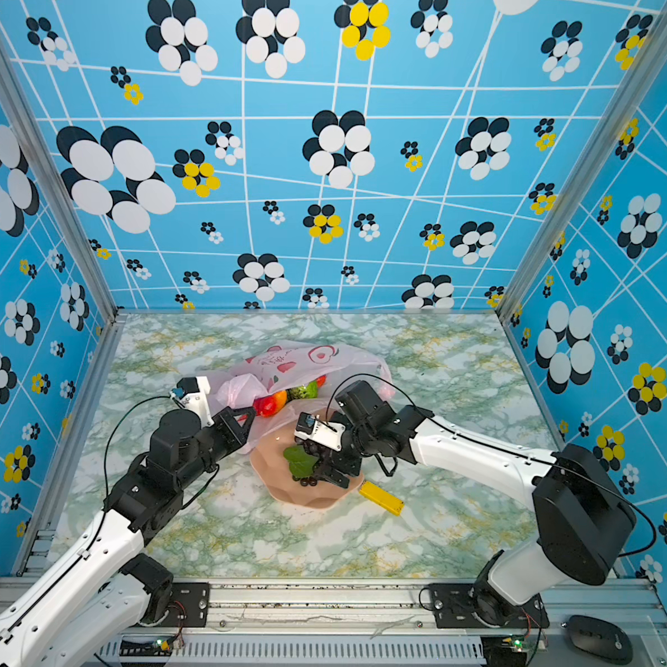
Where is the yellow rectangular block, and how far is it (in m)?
(387, 501), 0.868 m
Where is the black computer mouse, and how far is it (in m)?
(603, 640), 0.700 m
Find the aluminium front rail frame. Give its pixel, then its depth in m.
(608, 620), 0.716 m
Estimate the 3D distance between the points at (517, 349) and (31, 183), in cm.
131.8
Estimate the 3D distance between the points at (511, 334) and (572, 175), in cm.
45.9
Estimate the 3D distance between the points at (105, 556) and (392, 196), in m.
0.929
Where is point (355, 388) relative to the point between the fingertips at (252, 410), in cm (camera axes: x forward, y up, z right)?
-6.8, 4.7, 17.6
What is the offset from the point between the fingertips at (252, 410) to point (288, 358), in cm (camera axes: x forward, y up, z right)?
17.6, 9.0, 6.9
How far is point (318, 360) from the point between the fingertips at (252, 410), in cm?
22.0
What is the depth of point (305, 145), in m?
0.903
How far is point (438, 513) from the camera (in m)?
0.860
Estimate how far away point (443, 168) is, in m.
0.942
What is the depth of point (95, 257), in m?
1.121
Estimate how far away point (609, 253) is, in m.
0.876
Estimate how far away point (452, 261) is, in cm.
112.8
